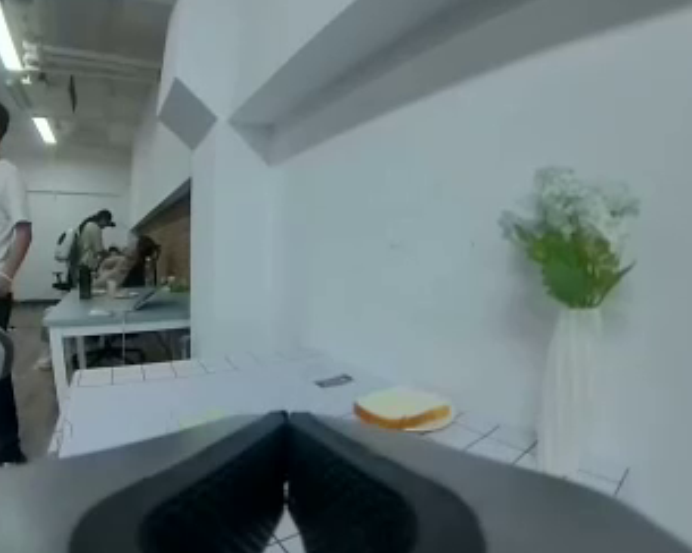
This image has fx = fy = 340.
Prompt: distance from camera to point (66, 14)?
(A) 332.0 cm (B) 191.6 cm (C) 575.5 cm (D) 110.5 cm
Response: B

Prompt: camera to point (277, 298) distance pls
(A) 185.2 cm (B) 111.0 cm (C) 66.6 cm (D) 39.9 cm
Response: B

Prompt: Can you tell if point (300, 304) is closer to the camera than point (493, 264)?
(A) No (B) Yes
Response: A

